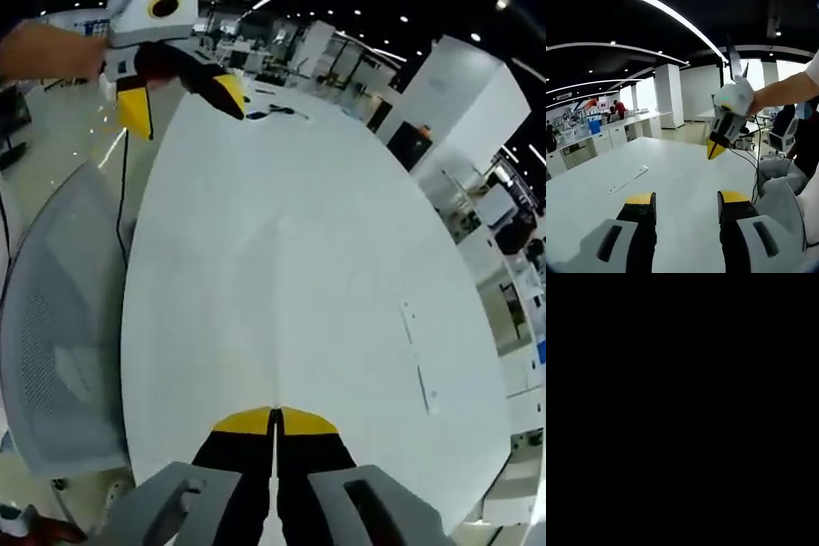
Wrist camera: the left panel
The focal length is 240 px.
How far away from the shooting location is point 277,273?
1.467ft

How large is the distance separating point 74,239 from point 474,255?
9.545 ft

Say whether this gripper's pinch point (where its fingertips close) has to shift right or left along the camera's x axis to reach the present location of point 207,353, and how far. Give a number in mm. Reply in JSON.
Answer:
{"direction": "left", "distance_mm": 108}

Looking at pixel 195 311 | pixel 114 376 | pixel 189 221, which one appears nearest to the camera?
pixel 114 376

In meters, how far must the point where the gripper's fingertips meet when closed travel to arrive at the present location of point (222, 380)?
0.229

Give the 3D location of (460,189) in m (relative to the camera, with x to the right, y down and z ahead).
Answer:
(1.996, -0.950, 1.892)

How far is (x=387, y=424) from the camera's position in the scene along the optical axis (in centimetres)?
34.9

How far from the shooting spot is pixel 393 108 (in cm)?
245.6

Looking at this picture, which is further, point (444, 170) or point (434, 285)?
point (444, 170)

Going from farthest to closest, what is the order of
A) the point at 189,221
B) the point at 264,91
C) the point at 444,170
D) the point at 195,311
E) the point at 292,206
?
the point at 444,170 > the point at 264,91 > the point at 292,206 > the point at 189,221 > the point at 195,311

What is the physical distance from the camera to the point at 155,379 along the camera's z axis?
283 millimetres

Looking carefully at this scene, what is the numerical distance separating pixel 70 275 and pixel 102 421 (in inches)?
7.98

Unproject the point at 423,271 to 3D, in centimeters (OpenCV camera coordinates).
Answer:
(46.5, -1.3, 64.0)

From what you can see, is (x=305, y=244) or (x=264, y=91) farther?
(x=264, y=91)

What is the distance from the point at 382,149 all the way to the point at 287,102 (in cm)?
59.9

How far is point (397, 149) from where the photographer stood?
7.456ft

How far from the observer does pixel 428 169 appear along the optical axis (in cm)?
220.8

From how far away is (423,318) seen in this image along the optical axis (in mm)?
528

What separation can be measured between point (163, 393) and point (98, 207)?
319 mm

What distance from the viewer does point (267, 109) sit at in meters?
0.922

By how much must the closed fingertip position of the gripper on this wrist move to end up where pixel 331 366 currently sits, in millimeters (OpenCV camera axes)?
(89, 95, 259)

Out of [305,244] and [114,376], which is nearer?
[114,376]

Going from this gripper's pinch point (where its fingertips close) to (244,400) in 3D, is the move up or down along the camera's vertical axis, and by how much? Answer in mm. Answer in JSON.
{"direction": "down", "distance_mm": 118}

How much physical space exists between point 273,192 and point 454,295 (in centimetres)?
68.0

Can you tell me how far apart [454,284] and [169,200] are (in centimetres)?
92.1

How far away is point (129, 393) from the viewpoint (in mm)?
259

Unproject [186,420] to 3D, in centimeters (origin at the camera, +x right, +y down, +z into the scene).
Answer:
(-11.8, 19.9, 26.8)
